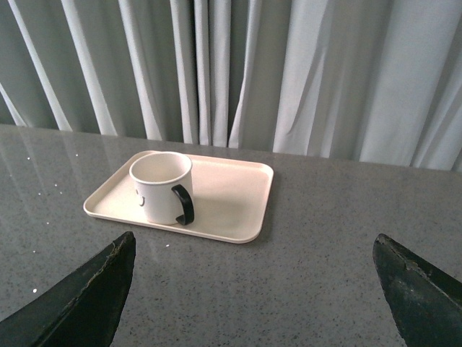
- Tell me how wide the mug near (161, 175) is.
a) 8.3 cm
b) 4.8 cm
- a
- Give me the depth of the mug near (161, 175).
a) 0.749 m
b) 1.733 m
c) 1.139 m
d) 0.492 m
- d
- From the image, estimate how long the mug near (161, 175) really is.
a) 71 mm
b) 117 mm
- b
